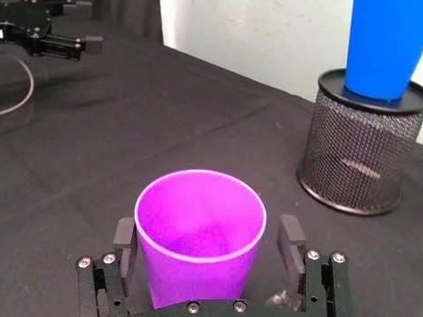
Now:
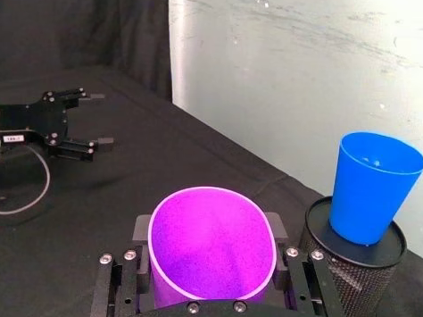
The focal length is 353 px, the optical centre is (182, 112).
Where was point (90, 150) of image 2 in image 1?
[77, 45]
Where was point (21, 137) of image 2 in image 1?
[0, 33]
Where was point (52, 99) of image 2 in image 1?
[34, 1]
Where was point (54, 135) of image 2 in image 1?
[37, 29]
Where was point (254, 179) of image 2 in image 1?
[255, 97]
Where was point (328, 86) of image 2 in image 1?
[326, 24]
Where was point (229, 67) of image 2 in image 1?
[222, 21]
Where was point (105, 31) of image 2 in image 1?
out of view
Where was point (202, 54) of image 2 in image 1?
[193, 11]
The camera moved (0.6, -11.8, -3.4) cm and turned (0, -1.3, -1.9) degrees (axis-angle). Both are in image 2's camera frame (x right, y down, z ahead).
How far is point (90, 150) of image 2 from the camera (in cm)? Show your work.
In image 1: (77, 45)
Lens distortion: small
Corrected for the turn = (77, 45) rotated by (0, 1.3, 1.9) degrees = (88, 42)
Disparity in y = 42 - 150 = -108 px
Pixels from centre = 42 - 112 = -70 px
Depth = (focal length * move down - pixels from centre * move ahead) / disparity = (353 * (-11.8) - (-70) * (-3.4)) / (-108) = (-4165.4 - 238) / (-108) = -4403.4 / (-108) = 40.8 cm
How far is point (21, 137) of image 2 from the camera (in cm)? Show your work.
In image 1: (0, 33)
Lens distortion: small
Corrected for the turn = (0, 33) rotated by (0, 1.3, 1.9) degrees = (13, 28)
Disparity in y = 28 - 137 = -109 px
Pixels from centre = 28 - 112 = -84 px
Depth = (focal length * move down - pixels from centre * move ahead) / disparity = (353 * (-11.8) - (-84) * (-3.4)) / (-109) = (-4165.4 - 285.6) / (-109) = -4451 / (-109) = 40.8 cm
